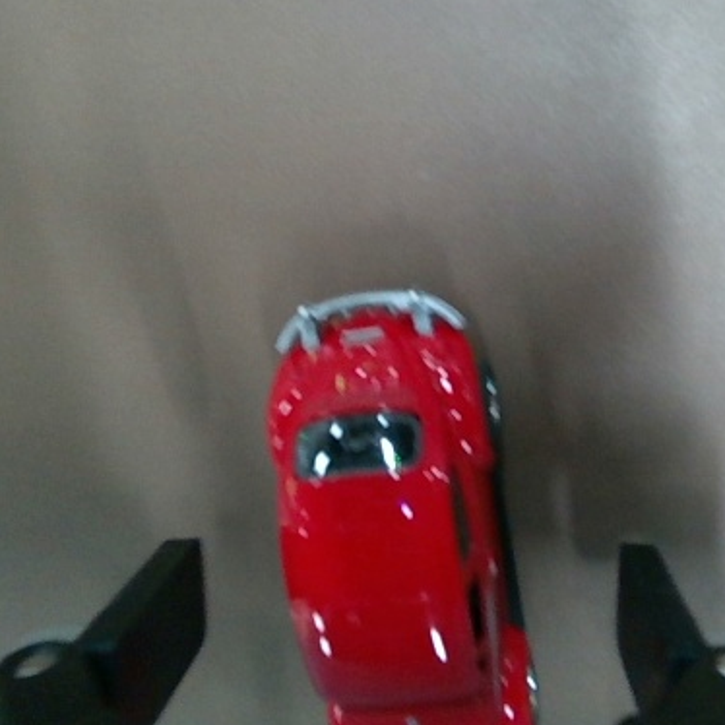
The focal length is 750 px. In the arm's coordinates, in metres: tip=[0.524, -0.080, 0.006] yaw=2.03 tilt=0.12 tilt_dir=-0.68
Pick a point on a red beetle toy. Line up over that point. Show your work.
Red beetle toy: at (396, 553)
Spot straight below the gripper: (418, 566)
Offset right in the image ≈ 0.003 m
Offset up in the image ≈ 0.021 m
Image right, in the arm's axes = (cos(yaw), sin(yaw)) = (cos(2.03), sin(2.03)) = (-0.443, 0.896)
Image up, in the arm's axes = (-sin(yaw), cos(yaw)) = (-0.896, -0.443)
Move = offset right · image right + offset up · image up = 0.003 · (-0.443, 0.896) + 0.021 · (-0.896, -0.443) = (-0.020, -0.007) m
Goal = tip + move = (0.524, -0.080) + (-0.020, -0.007) = (0.504, -0.087) m
Distance to move = √((-0.020)² + (-0.007)²) = 0.021 m
Lined up before moving (within 0.02 m)? 0.021 ≥ 0.02, so no
